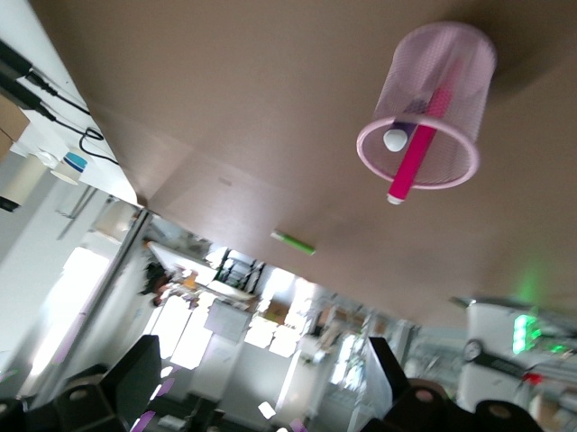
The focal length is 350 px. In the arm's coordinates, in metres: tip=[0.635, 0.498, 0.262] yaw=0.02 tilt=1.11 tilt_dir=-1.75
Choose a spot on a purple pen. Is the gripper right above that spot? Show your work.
Purple pen: at (406, 132)
Where the gripper would land: above the picture
Offset right in the picture ~ 0.034 m
Offset up in the picture ~ -0.025 m
Picture right, in the arm's axes = (cos(yaw), sin(yaw)) = (cos(0.02), sin(0.02)) = (1.000, 0.020)
Picture up, in the arm's axes = (-sin(yaw), cos(yaw)) = (-0.020, 1.000)
Move = offset right * picture right + offset up * picture up = 0.034 * (1.000, 0.020) + (-0.025) * (-0.020, 1.000) = (0.035, -0.024) m
Goal = tip + move = (0.635, 0.498) + (0.035, -0.024) = (0.670, 0.474) m
Distance to move = sqrt(0.035**2 + (-0.024)**2) = 0.042 m
Lined up (within 0.02 m)? 0.042 >= 0.02, so no
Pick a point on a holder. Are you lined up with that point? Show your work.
Holder: at (451, 54)
Where the gripper would land: above the picture
Offset right in the picture ~ 0.047 m
Offset up in the picture ~ -0.018 m
Picture right, in the arm's axes = (cos(yaw), sin(yaw)) = (cos(0.02), sin(0.02)) = (1.000, 0.020)
Picture up, in the arm's axes = (-sin(yaw), cos(yaw)) = (-0.020, 1.000)
Move = offset right * picture right + offset up * picture up = 0.047 * (1.000, 0.020) + (-0.018) * (-0.020, 1.000) = (0.047, -0.017) m
Goal = tip + move = (0.635, 0.498) + (0.047, -0.017) = (0.682, 0.481) m
Distance to move = sqrt(0.047**2 + (-0.017)**2) = 0.050 m
Lined up (within 0.02 m)? 0.050 >= 0.02, so no
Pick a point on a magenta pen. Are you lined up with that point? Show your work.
Magenta pen: at (416, 153)
Where the gripper would land: above the picture
Offset right in the picture ~ 0.050 m
Offset up in the picture ~ -0.056 m
Picture right, in the arm's axes = (cos(yaw), sin(yaw)) = (cos(0.02), sin(0.02)) = (1.000, 0.020)
Picture up, in the arm's axes = (-sin(yaw), cos(yaw)) = (-0.020, 1.000)
Move = offset right * picture right + offset up * picture up = 0.050 * (1.000, 0.020) + (-0.056) * (-0.020, 1.000) = (0.051, -0.055) m
Goal = tip + move = (0.635, 0.498) + (0.051, -0.055) = (0.686, 0.443) m
Distance to move = sqrt(0.051**2 + (-0.055)**2) = 0.075 m
Lined up (within 0.02 m)? 0.075 >= 0.02, so no
